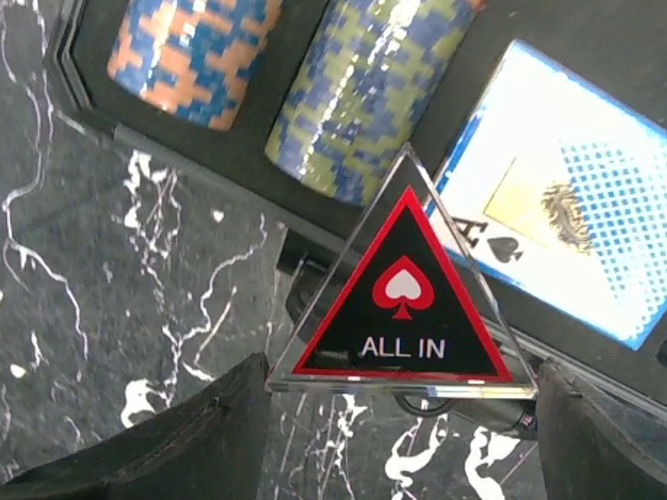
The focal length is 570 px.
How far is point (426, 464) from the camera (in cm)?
28.8
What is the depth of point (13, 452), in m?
0.280
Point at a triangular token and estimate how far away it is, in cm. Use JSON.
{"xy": [401, 330], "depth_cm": 13.5}
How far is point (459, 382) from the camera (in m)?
0.140
